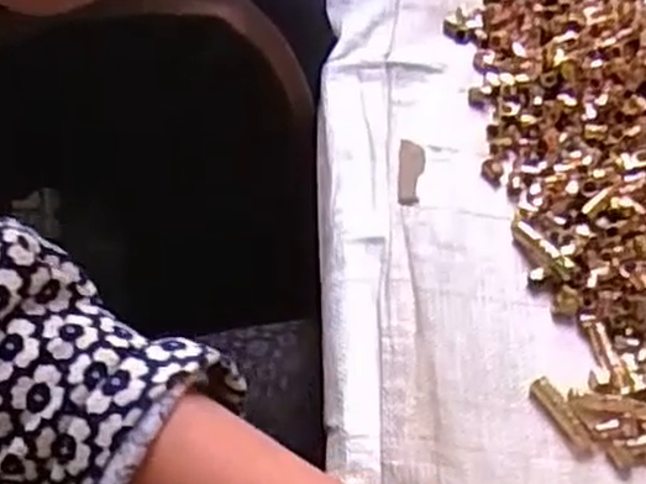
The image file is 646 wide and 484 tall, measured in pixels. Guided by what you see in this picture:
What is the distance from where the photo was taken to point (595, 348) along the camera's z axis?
45.2 centimetres

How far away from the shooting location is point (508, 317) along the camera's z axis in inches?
18.07

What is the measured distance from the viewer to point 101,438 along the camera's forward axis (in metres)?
0.32

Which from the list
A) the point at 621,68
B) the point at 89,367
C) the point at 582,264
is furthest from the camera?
the point at 621,68

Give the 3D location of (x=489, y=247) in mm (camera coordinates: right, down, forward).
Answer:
(86, 5, 484)

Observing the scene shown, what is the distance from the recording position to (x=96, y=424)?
32.3 centimetres

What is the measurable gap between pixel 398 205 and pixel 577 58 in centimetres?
14.8

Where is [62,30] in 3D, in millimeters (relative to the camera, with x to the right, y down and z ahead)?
(-141, -112, 511)

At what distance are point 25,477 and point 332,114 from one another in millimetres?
276

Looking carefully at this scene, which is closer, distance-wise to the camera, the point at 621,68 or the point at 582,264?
the point at 582,264

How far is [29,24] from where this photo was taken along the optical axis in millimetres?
518

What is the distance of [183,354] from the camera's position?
0.35 m

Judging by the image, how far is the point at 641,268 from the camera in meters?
0.46

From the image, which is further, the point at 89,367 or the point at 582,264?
the point at 582,264

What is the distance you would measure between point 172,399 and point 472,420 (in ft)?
0.50

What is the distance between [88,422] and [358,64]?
0.978 ft

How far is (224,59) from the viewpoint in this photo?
1.665 ft

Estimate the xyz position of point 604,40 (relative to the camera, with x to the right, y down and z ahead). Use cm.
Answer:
(16.1, -11.2, 55.3)

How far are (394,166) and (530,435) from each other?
0.541 ft

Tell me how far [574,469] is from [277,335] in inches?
6.96

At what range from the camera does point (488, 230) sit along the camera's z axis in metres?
0.49

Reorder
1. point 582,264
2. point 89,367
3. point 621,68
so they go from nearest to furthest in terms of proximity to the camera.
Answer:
point 89,367 < point 582,264 < point 621,68
